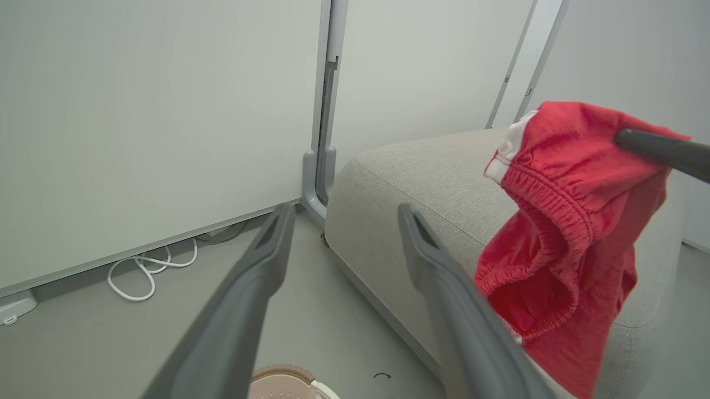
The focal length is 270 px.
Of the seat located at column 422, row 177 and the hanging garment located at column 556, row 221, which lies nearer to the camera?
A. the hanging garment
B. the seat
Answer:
A
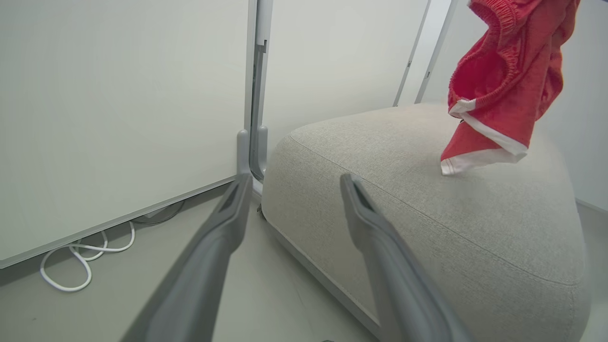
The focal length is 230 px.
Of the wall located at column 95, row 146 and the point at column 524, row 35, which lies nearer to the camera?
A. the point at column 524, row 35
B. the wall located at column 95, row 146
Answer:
A
